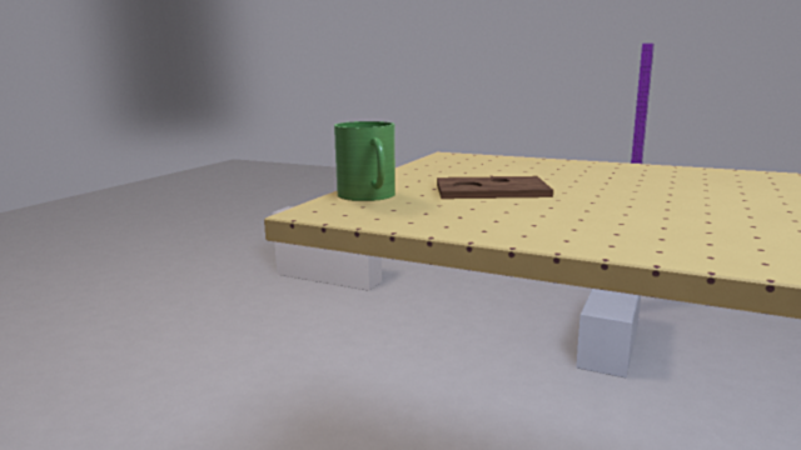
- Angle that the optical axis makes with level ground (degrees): 16 deg
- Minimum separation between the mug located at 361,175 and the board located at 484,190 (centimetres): 6.2 cm
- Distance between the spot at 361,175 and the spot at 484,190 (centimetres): 17.0 cm
